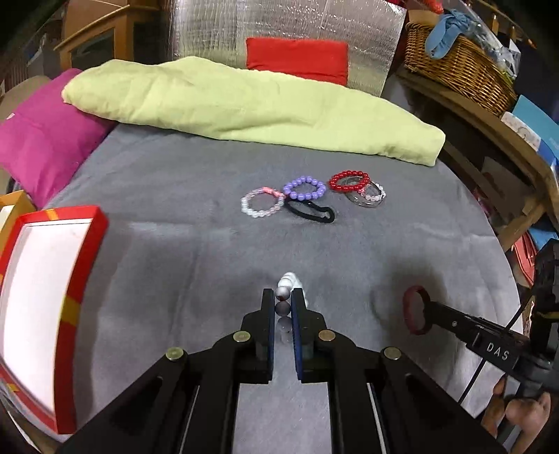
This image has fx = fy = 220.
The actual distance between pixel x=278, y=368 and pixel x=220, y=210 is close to 18.4 cm.
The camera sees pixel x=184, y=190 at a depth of 26.2 cm.
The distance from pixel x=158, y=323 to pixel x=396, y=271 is 25.2 cm.
